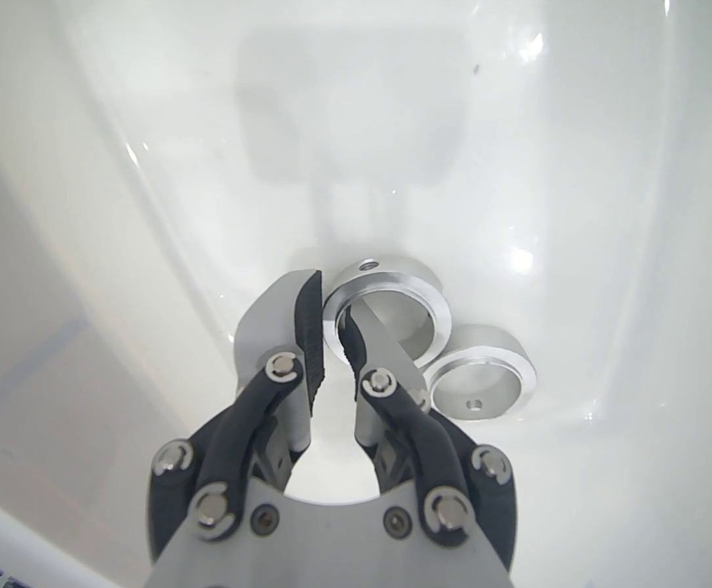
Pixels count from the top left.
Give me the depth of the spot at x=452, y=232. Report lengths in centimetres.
The spot at x=452, y=232 sits about 11.5 centimetres away.

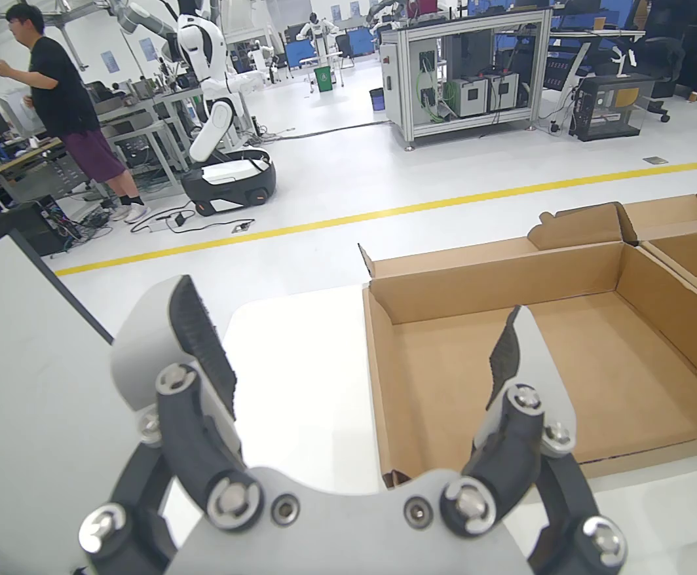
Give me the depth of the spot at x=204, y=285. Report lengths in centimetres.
The spot at x=204, y=285 sits about 180.3 centimetres away.

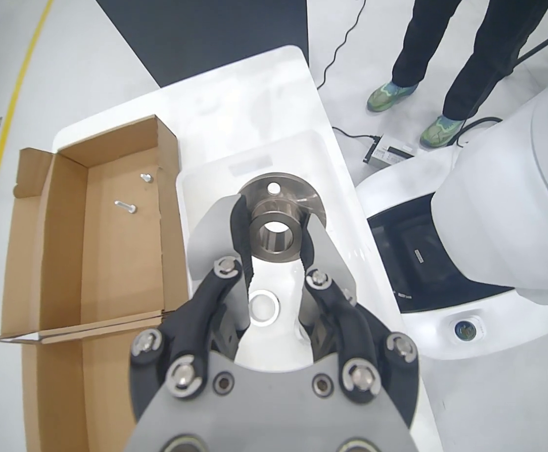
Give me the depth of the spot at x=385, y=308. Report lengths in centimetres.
The spot at x=385, y=308 sits about 31.1 centimetres away.

